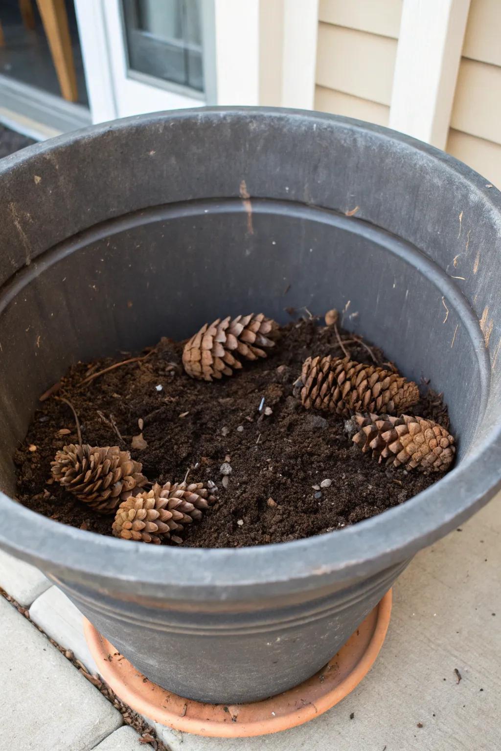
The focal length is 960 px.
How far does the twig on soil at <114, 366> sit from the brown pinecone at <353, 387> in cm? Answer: ~20.5 centimeters
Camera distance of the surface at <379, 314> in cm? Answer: ~79.2 centimeters
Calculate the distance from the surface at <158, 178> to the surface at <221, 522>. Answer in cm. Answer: ~28.0 centimeters
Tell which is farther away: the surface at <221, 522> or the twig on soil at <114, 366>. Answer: the twig on soil at <114, 366>
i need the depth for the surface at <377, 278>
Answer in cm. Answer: ~77.5 centimeters
